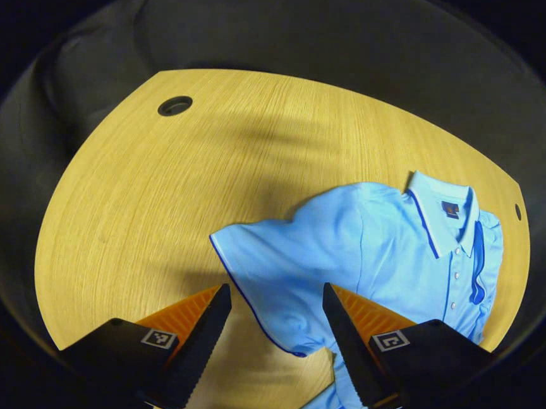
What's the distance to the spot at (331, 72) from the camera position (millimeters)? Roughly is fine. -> The distance between the lens and the spot at (331, 72) is 262 millimetres.
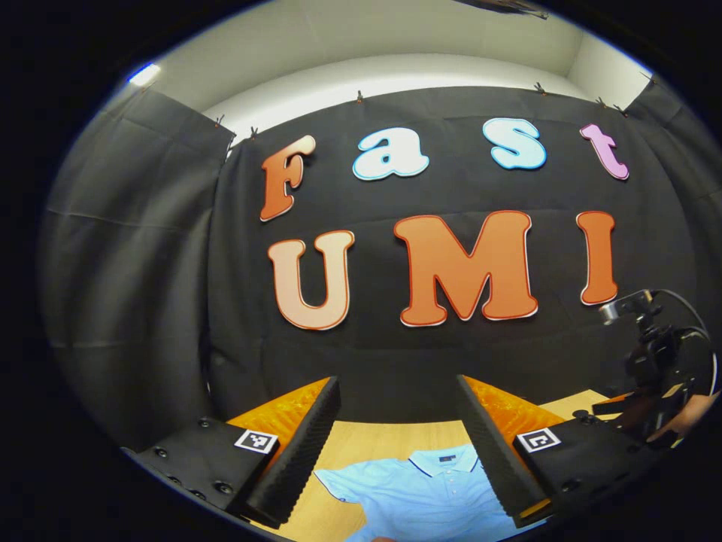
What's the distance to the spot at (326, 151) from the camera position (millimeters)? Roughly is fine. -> The distance between the lens and the spot at (326, 151) is 782 millimetres.
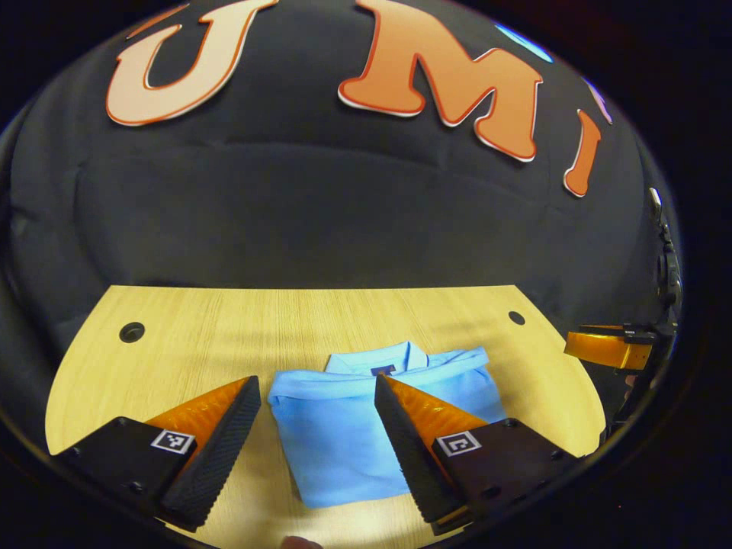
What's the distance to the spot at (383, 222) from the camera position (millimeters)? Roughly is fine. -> The distance between the lens and the spot at (383, 222) is 398 millimetres.
